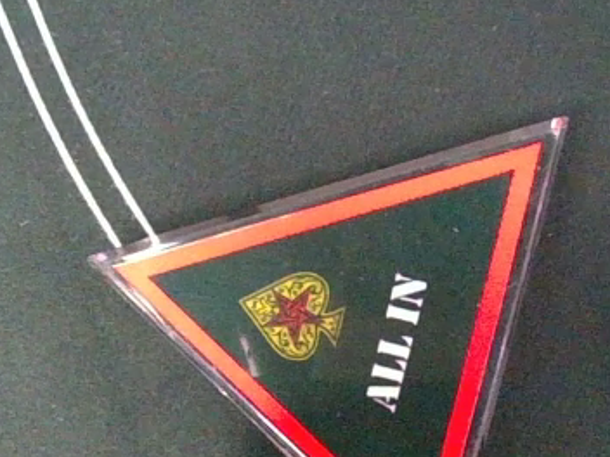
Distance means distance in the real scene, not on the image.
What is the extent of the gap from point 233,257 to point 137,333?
0.77 inches

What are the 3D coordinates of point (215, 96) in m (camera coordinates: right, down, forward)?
(-0.013, -0.020, 0.105)

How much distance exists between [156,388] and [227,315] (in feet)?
0.054

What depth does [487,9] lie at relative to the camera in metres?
0.101

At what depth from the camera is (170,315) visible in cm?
10.3

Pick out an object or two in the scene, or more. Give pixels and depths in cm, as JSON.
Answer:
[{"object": "round black mat", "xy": [330, 16], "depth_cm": 10.3}, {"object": "red-edged triangle marker", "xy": [357, 333], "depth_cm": 10.0}]

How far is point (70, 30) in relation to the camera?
108 millimetres

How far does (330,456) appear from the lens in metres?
0.100

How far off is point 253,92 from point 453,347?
0.158 ft

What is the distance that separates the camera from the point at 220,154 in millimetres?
105

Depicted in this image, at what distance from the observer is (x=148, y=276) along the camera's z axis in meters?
0.103

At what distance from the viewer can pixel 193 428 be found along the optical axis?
10.4 centimetres

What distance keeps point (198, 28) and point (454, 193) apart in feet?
0.151

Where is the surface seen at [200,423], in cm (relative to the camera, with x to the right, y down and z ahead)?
(-1.6, 3.0, 10.4)

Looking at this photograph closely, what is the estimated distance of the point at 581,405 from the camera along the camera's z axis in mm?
98
